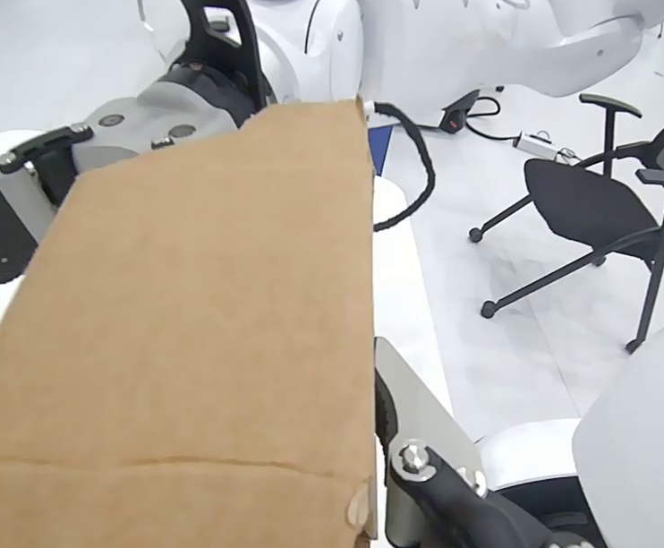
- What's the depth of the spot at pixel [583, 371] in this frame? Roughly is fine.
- 1.4 m
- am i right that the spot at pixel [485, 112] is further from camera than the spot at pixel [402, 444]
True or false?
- True
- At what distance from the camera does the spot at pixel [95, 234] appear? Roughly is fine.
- 0.1 m
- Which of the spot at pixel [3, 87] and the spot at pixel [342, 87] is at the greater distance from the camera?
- The spot at pixel [3, 87]
